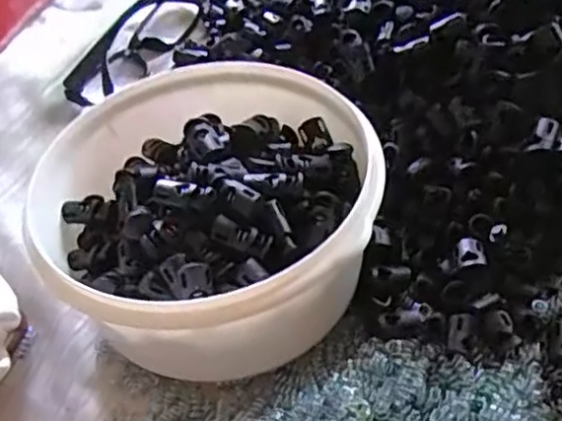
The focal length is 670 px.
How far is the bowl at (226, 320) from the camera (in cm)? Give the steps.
Endpoints: (23, 211), (379, 211)
Actual size ≈ 17.7 cm
Size in the image = 379 - 23 = 356 px
Distance from the camera = focal length · actual size / size in the image = 670 · 17.7 / 356 = 33.3 cm
